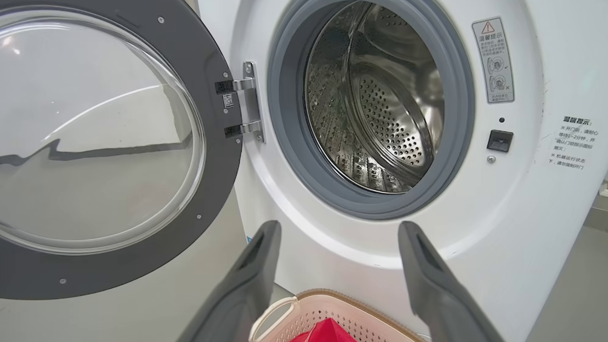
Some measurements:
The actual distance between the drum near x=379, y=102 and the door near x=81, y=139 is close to 589 mm.
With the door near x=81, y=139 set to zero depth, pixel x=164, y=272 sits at 436 mm.
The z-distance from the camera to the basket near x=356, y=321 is 506 mm.
